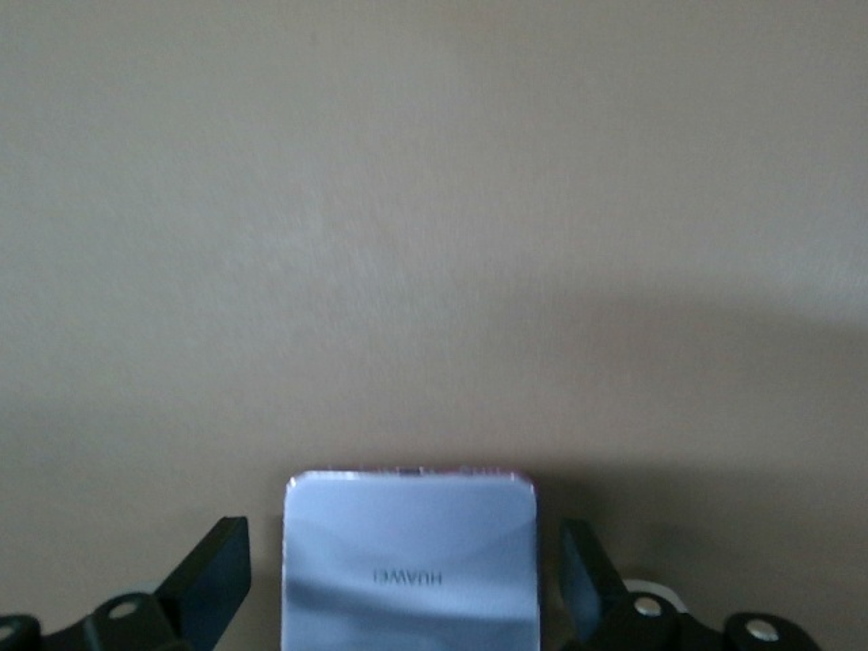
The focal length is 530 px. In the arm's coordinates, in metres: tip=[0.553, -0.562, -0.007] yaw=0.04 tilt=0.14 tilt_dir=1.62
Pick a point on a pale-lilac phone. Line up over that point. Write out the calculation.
Pale-lilac phone: pixel (407, 568)
Spot straight below the gripper: (405, 530)
Offset right in the picture ≈ 0.002 m
Offset up in the picture ≈ -0.005 m
Picture right, in the arm's axes = (cos(yaw), sin(yaw)) = (cos(0.04), sin(0.04)) = (0.999, 0.040)
Picture up, in the arm's axes = (-sin(yaw), cos(yaw)) = (-0.040, 0.999)
Move = offset right × picture right + offset up × picture up = 0.002 × (0.999, 0.040) + (-0.005) × (-0.040, 0.999) = (0.002, -0.005) m
Goal = tip + move = (0.553, -0.562) + (0.002, -0.005) = (0.555, -0.567) m
Distance to move = √(0.002² + (-0.005)²) = 0.005 m
Lined up to begin with (within 0.02 m)? 0.005 < 0.02, so yes
